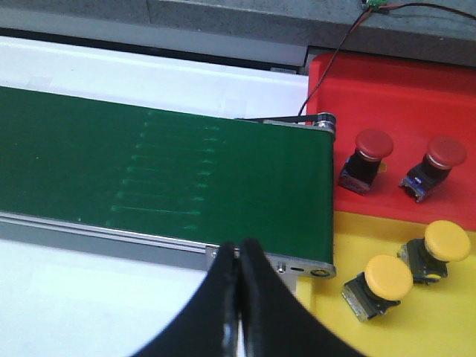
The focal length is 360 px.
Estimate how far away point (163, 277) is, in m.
0.377
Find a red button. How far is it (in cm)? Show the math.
Location: (374, 143)
Endpoints: (358, 135), (391, 151)
Size in pixels = sqrt((391 - 358)^2 + (151 - 135)^2) = 37 px
Actual size: about 3.7 cm
Depth = focal length * actual size / size in pixels = 360 * 3.7 / 37 = 36.0 cm
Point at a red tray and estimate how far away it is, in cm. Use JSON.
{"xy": [415, 100], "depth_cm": 52.5}
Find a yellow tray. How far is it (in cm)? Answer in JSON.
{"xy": [433, 321], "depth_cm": 35.4}
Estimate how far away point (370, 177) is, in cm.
40.8
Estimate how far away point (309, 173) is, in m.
0.368
